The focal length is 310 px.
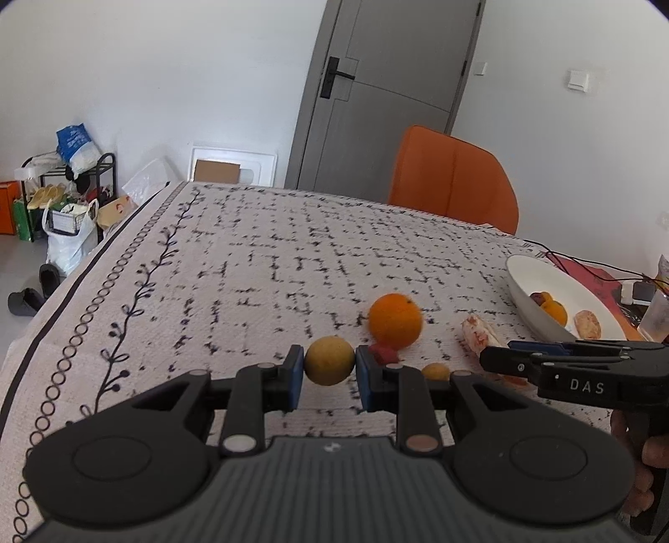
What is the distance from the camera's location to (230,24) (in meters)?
1.09

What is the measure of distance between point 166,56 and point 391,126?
50.43 inches

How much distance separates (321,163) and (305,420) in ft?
5.27

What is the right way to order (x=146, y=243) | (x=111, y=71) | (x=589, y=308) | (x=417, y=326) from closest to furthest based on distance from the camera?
(x=417, y=326) < (x=146, y=243) < (x=589, y=308) < (x=111, y=71)

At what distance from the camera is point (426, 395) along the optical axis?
0.08 m

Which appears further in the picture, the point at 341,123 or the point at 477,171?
the point at 341,123

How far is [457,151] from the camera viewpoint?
0.81m

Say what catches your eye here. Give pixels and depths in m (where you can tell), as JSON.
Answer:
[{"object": "small round yellow-green fruit", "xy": [329, 359], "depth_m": 0.131}, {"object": "bench", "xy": [251, 267], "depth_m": 0.263}, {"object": "small dark red fruit", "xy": [384, 354]}, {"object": "small yellow-orange fruit", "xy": [436, 371], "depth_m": 0.180}]

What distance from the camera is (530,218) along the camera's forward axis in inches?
42.00

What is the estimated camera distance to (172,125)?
1.33 metres

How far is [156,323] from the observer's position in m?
0.18

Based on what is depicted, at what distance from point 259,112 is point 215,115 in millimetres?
229

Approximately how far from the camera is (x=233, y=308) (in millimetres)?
215

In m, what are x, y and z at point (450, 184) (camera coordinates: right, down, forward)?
(0.336, -0.272, 0.817)

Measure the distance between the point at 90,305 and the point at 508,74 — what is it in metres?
1.71

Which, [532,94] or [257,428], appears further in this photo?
[532,94]

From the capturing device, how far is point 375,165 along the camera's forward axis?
5.423 feet

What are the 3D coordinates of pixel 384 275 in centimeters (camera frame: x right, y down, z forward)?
(5.0, -0.5, 30.3)
